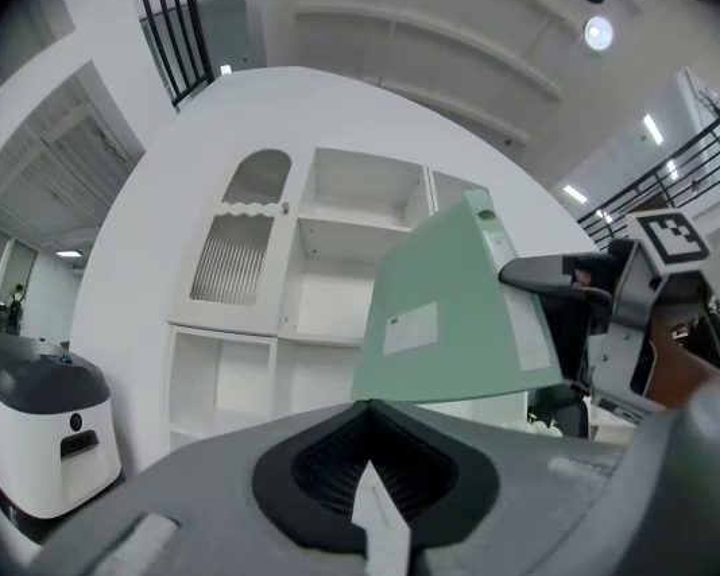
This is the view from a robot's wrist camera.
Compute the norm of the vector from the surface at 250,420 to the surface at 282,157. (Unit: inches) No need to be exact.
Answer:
35 in
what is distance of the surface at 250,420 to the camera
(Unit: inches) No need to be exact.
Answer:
22 in
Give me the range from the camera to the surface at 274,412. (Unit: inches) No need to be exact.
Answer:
16 in
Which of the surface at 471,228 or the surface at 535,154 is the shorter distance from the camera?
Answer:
the surface at 471,228
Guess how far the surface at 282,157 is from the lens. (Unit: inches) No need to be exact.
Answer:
24 in
